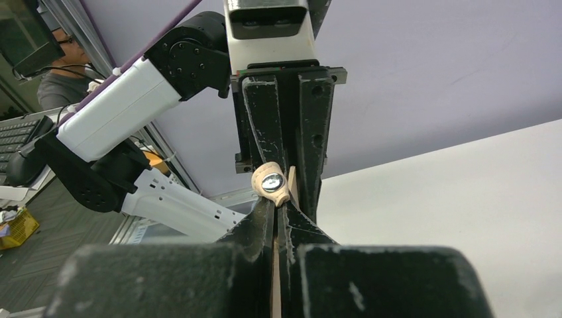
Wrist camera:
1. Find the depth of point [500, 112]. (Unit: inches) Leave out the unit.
25.8
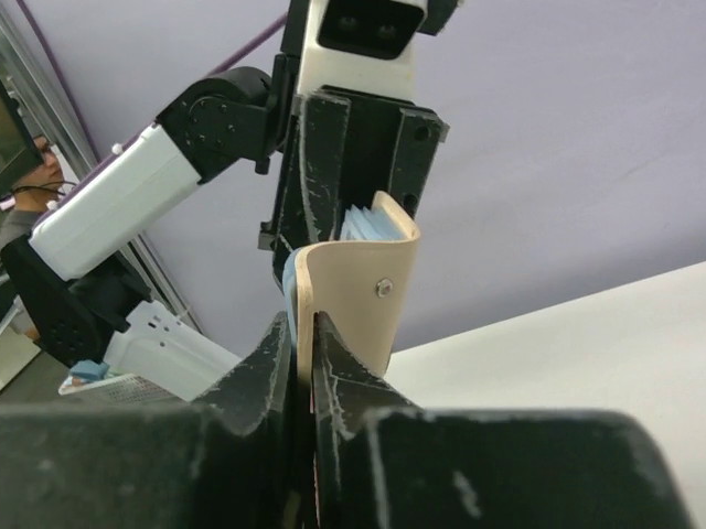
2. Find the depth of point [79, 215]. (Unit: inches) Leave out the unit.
14.4
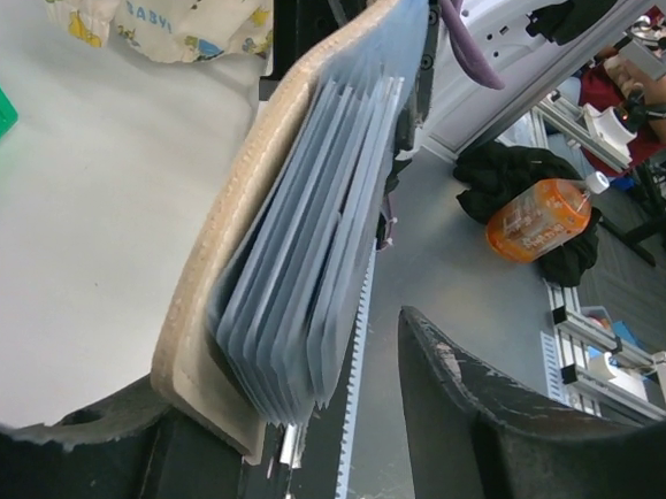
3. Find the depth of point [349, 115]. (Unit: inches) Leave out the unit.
3.6
